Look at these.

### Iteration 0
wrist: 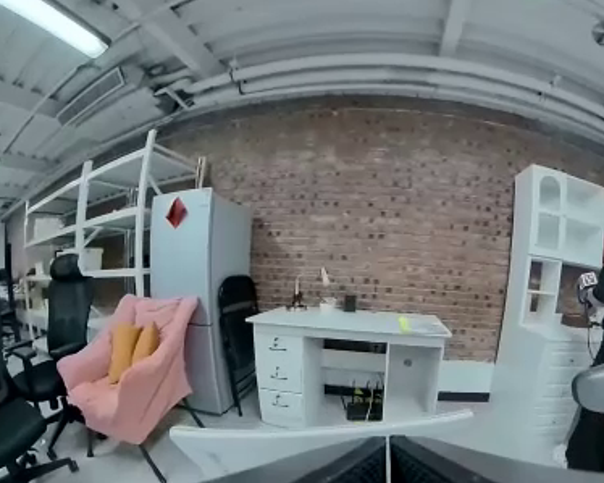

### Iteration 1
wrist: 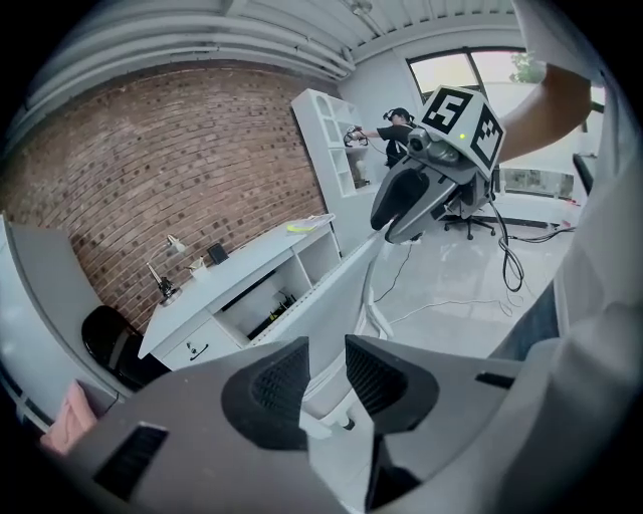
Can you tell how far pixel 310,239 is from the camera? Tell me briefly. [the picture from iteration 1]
It's roughly 0.88 m from the lens.

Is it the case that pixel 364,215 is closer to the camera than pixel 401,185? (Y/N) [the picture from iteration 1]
N

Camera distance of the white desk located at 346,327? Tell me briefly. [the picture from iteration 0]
Looks like 1.32 m.

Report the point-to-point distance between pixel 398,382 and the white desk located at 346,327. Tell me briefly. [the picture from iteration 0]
I'd say 0.74 m.

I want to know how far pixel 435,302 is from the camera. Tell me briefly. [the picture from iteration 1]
Roughly 0.97 m.

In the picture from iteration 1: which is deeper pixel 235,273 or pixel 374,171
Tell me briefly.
Pixel 374,171 is the more distant one.

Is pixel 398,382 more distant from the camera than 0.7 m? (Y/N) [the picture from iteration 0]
Y

